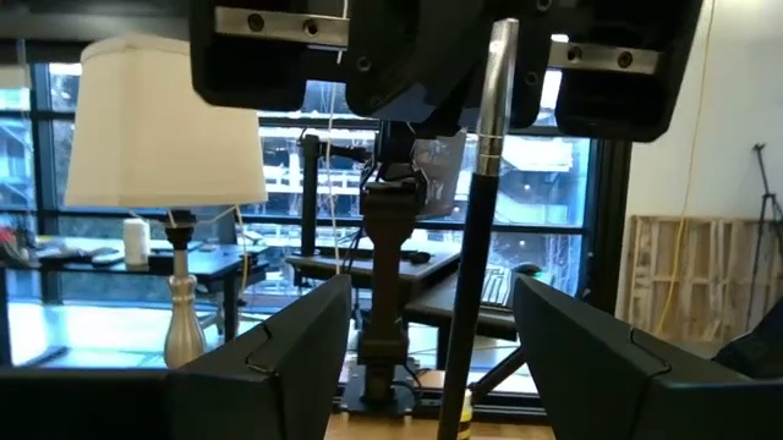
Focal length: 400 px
The arm's lateral step to align the jaws with the silver ferrule at column 502, row 60 is 13 millimeters right.
Going by the hand-eye camera, the hand must shift toward the silver ferrule at column 502, row 60 up.
